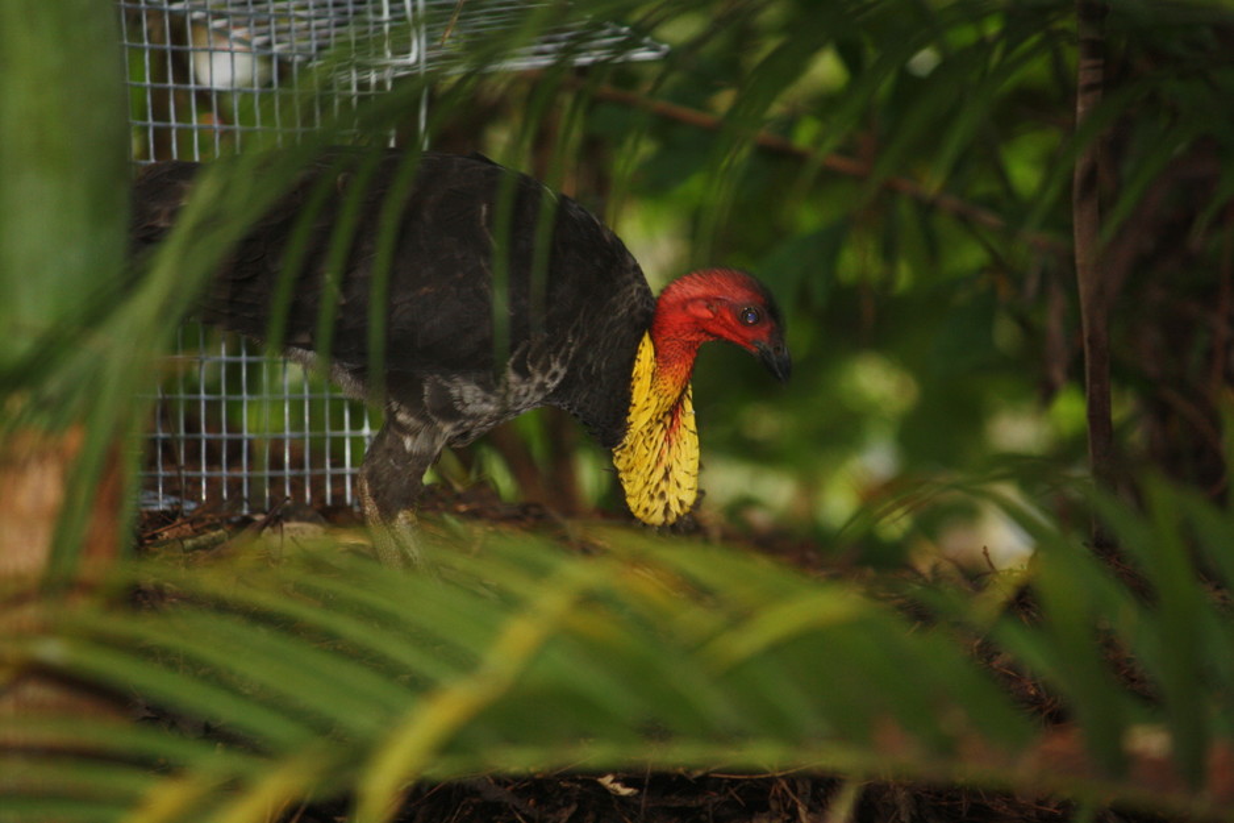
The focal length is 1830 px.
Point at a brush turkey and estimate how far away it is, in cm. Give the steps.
Position in the image: (475, 315)
Edges: (133, 215), (786, 378)
Span in pixels = sqrt((786 - 133)^2 + (378 - 215)^2) = 673 px
True span: about 46.2 cm
Depth = focal length * true span / span in pixels = 1830 * 46.2 / 673 = 125.6 cm
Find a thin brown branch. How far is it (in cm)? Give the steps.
Position in the image: (838, 165)
Edges: (593, 90), (1067, 248)
Span in pixels = sqrt((1067 - 593)^2 + (248 - 90)^2) = 500 px
True span: about 43.2 cm
Depth = focal length * true span / span in pixels = 1830 * 43.2 / 500 = 158.1 cm
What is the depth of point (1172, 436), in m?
1.505
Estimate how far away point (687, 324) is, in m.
1.344
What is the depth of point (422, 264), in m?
1.238
